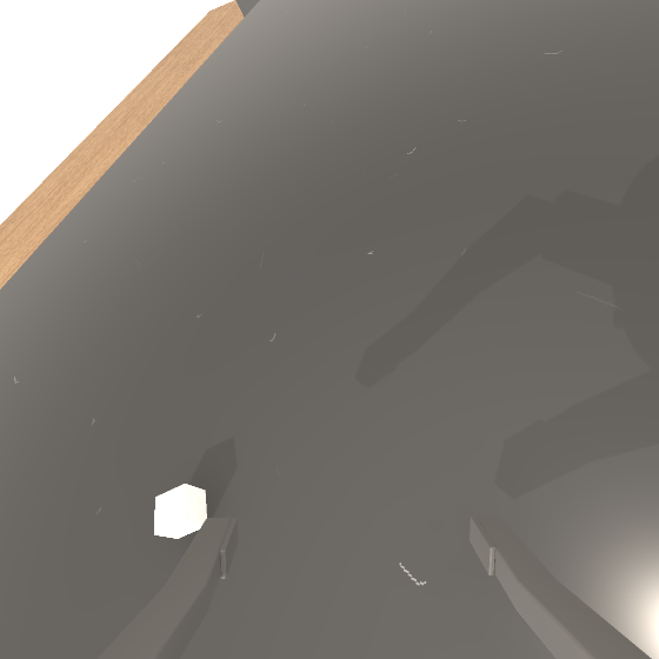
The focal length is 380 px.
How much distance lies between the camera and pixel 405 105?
33.1cm

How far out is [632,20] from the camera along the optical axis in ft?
0.901

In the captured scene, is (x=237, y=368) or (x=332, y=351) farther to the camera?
(x=237, y=368)

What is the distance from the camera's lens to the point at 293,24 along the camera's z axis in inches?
22.53

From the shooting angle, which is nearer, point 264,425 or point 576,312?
point 576,312

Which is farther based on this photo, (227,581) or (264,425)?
(264,425)

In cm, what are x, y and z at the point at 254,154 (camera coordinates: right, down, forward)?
(-7.6, -17.8, 39.1)

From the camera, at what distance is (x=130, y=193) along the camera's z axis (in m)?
0.464

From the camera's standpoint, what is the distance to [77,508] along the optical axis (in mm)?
230

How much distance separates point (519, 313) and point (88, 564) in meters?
0.260

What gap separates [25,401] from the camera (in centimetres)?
31.2

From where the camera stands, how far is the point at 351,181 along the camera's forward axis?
0.301 m

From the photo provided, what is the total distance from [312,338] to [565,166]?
18.1cm

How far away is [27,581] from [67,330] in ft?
0.671

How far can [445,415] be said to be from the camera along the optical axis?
0.176m

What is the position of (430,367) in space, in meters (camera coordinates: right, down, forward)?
(0.050, 0.019, 0.191)

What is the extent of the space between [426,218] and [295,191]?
127 millimetres
